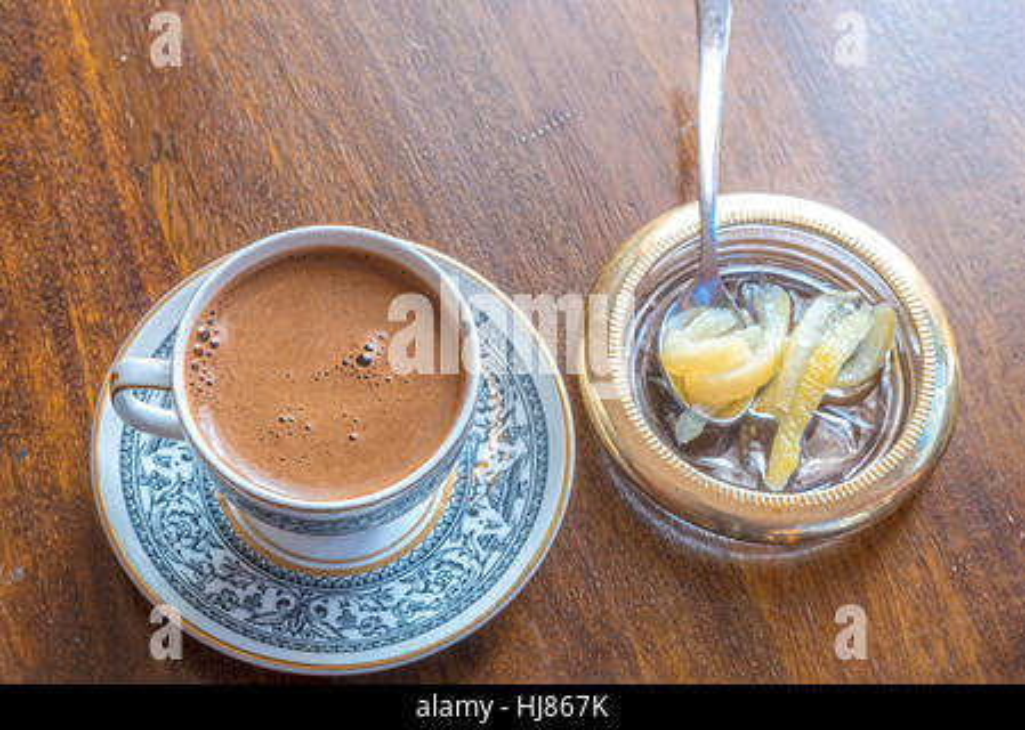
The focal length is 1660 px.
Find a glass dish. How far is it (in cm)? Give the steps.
Position in the image: (841, 430)
Edges: (594, 311), (946, 439)
Size in the image = √((946 − 594)² + (439 − 311)²) = 375 px
Physical size ≈ 10.0 cm
Distance from the camera = focal length × physical size / size in the image = 1660 × 10.0 / 375 = 44.3 cm
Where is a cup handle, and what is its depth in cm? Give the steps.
Position in the image: (140, 409)
Edges: (124, 359), (174, 439)
Size in the image = √((174 − 124)² + (439 − 359)²) = 94 px
Physical size ≈ 2.2 cm
Distance from the camera = focal length × physical size / size in the image = 1660 × 2.2 / 94 = 38.9 cm
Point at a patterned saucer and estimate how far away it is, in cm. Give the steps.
Position in the image: (375, 591)
Edges: (119, 560), (571, 477)
Size in the image = √((571 − 119)² + (560 − 477)²) = 460 px
Physical size ≈ 11.5 cm
Distance from the camera = focal length × physical size / size in the image = 1660 × 11.5 / 460 = 41.5 cm
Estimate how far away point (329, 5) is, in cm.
47.6
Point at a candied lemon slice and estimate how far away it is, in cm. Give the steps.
Position in the image: (813, 393)
Edges: (768, 484), (859, 309)
Size in the image = √((859 − 768)² + (484 − 309)²) = 197 px
Physical size ≈ 5.2 cm
Distance from the camera = focal length × physical size / size in the image = 1660 × 5.2 / 197 = 43.8 cm
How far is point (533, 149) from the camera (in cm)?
46.8
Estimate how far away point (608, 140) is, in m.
0.471
